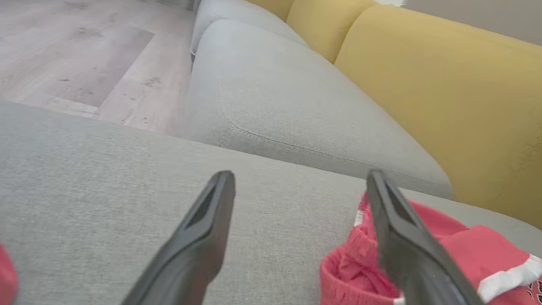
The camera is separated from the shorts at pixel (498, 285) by 25.5 cm.
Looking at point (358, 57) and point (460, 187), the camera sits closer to point (460, 187).
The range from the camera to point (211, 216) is 8.7 cm.
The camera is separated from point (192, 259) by 7.6 cm.
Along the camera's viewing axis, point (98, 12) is 208.9 cm out.
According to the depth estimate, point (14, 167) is 24.5 cm from the camera.
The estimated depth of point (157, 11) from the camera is 273.1 cm.
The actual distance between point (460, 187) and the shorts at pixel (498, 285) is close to 55.7 cm.
